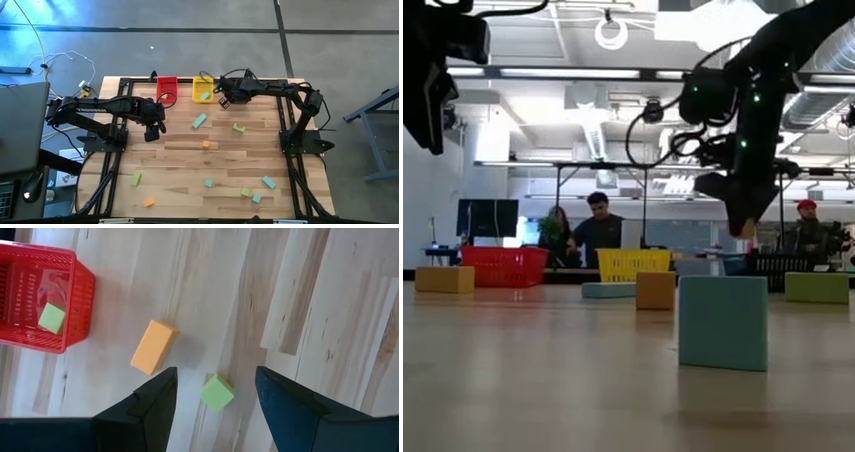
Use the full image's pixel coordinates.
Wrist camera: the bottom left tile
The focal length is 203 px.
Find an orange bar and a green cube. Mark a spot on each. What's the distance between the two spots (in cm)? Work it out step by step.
Orange bar: at (153, 346), depth ≈ 23.7 cm
Green cube: at (51, 318), depth ≈ 24.7 cm
Difference across the image ≈ 13.3 cm
Depth difference = 24.7 - 23.7 = 1.0 cm
Straight-line distance = sqrt(difference across the image^2 + depth difference^2) = sqrt(13.3^2 + 1.0^2) = 13.3 cm
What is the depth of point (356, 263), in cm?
23.1
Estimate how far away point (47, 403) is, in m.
0.291
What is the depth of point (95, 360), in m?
0.278
